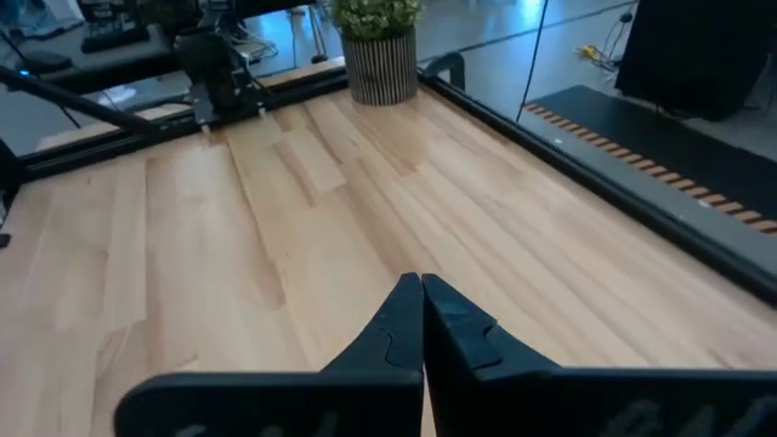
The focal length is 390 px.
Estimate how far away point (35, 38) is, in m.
1.15
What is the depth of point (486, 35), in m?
3.68
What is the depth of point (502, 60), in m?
3.21
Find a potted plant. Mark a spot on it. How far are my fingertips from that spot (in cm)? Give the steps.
Where the fingertips would meet: at (424, 288), depth ≈ 10.9 cm
Potted plant: at (373, 22), depth ≈ 62.6 cm
Forward = object depth − fingertip depth = 62.6 − 10.9 = 51.7 cm
Right of the fingertips ≈ -3.1 cm
Down from the fingertips ≈ -33.6 cm
Distance = √(forward² + right² + down²) = √(51.7² + (-3.1)² + (-33.6)²) = 61.7 cm
